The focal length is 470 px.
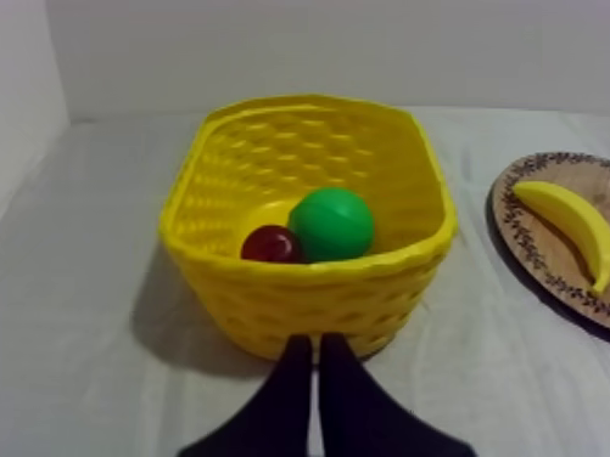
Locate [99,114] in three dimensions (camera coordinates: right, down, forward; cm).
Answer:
(-32.7, -18.2, 68.4)

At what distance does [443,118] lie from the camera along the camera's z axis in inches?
25.61

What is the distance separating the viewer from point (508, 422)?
0.914ft

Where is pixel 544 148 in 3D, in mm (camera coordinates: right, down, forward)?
(330, -110, 582)

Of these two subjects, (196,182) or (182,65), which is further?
(182,65)

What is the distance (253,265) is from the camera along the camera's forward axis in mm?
256

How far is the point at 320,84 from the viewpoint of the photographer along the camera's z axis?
0.671 meters

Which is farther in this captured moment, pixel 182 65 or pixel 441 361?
pixel 182 65

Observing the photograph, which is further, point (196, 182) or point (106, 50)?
point (106, 50)

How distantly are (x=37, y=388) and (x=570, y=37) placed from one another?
824 mm

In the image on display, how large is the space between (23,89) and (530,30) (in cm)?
74.7

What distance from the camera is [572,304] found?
1.134ft

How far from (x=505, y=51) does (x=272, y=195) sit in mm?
448

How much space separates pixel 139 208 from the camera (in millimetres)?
492

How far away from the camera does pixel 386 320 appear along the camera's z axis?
11.89 inches

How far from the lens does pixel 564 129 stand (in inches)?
25.02

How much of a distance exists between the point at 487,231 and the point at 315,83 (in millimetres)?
355

